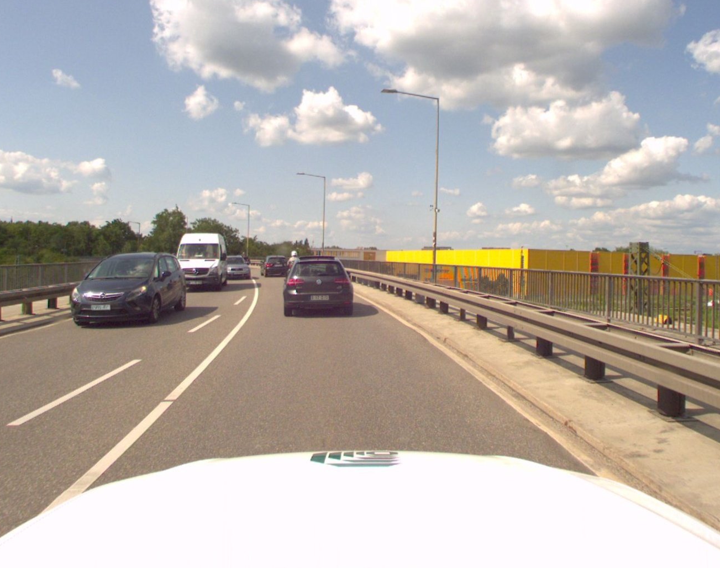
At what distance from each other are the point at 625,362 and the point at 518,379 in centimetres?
148

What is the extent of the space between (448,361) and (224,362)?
3.12 m

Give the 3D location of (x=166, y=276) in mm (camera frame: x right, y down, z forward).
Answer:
(-4878, -211, 13359)

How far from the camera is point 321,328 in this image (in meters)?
10.8

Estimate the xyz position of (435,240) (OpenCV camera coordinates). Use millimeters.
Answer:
(3354, -1959, 24113)

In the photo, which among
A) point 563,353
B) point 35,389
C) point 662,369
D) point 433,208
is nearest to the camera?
point 662,369

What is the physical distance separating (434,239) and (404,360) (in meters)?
16.9

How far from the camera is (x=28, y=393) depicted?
6.04 meters

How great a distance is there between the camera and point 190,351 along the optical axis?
334 inches

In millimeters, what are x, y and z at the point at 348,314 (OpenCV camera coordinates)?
(-301, 702, 12802)

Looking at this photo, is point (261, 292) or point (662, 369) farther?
point (261, 292)

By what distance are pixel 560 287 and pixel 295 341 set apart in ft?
22.3

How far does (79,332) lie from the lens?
35.8 feet

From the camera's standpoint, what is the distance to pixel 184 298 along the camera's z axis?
15250mm

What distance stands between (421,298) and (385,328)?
436cm

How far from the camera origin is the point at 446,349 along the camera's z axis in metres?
8.34

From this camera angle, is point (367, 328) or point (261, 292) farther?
point (261, 292)

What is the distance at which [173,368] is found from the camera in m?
7.26

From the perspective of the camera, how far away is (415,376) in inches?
261

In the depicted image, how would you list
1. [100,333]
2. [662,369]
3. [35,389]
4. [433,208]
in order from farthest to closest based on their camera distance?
[433,208] > [100,333] > [35,389] > [662,369]

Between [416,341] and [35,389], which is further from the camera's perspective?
[416,341]

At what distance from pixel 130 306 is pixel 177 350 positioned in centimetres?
399

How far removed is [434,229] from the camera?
24103 millimetres
